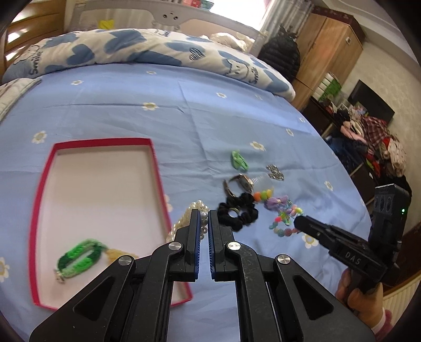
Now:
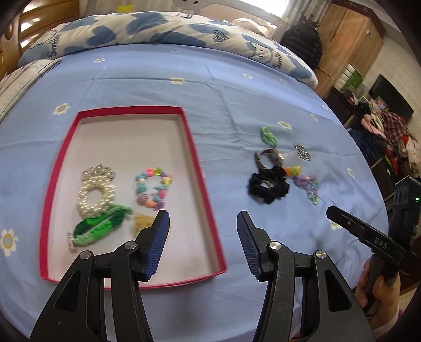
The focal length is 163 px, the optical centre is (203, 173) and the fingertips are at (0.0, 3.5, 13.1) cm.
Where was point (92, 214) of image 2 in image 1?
[72, 248]
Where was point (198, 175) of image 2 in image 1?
[164, 210]
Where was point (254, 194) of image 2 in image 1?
[221, 223]
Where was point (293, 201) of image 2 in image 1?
[263, 226]
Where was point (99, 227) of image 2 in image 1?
[80, 262]
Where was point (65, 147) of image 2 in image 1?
[44, 180]
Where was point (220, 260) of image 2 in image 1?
[187, 288]
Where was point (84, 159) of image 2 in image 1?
[62, 192]
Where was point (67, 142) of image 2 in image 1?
[45, 175]
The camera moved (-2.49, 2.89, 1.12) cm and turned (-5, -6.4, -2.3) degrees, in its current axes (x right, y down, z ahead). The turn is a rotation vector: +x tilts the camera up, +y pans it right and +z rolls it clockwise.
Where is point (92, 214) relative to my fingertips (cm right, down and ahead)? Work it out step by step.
Same point in image 1: (72, 248)
Lens distortion: too large to triangulate
Depth by eye ≈ 15.5 cm
Right of the camera ≈ -13.1 cm
Down from the camera ≈ 4.8 cm
Offset = (right, down, depth) − fingertips = (-13.1, 4.8, 15.5) − (0.0, 3.5, 13.1) = (-13.1, 1.3, 2.4) cm
Between the fingers? no
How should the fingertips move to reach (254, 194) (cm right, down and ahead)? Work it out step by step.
Same point in image 1: (221, 223)
Lens distortion: too large to triangulate
Depth by eye ≈ 25.0 cm
Right of the camera ≈ 8.2 cm
Down from the camera ≈ 3.4 cm
Offset = (right, down, depth) − fingertips = (8.2, 3.4, 25.0) − (0.0, 3.5, 13.1) = (8.2, -0.1, 11.9) cm
Between the fingers? no
